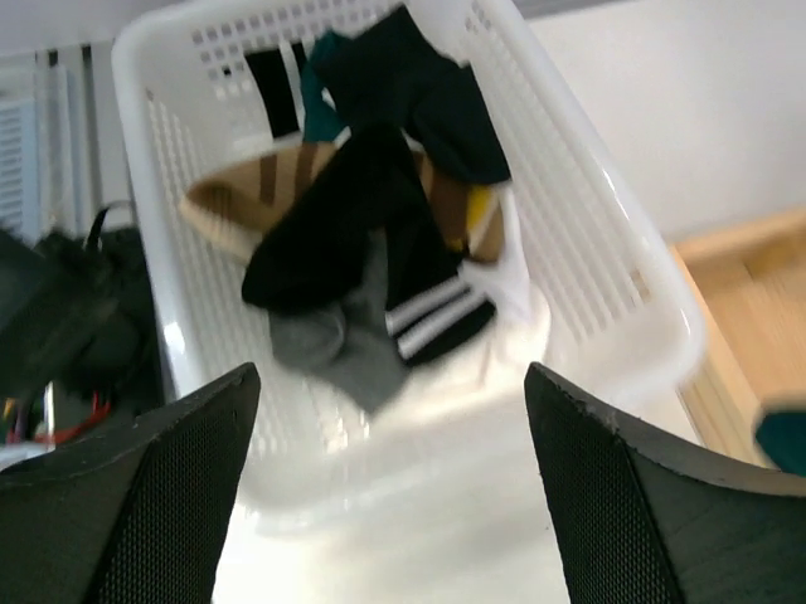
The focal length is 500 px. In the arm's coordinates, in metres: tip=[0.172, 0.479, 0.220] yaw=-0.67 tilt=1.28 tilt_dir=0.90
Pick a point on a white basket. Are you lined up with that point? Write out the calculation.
White basket: at (605, 253)
Spot straight below the gripper: (389, 447)
Offset right in the image: about 0.128 m
Offset up in the image: about 0.107 m
Image right, in the arm's axes = (cos(yaw), sin(yaw)) = (cos(-0.67), sin(-0.67)) = (0.784, -0.621)
Image up, in the arm's axes = (-sin(yaw), cos(yaw)) = (0.621, 0.784)
Move = offset right * image right + offset up * image up = 0.128 * (0.784, -0.621) + 0.107 * (0.621, 0.784) = (0.167, 0.004) m
Target = tip + move = (0.172, 0.479) + (0.167, 0.004) = (0.339, 0.483) m
Length of the move = sqrt(0.167^2 + 0.004^2) = 0.167 m
Lined up (within 0.02 m)? 0.167 >= 0.02, so no
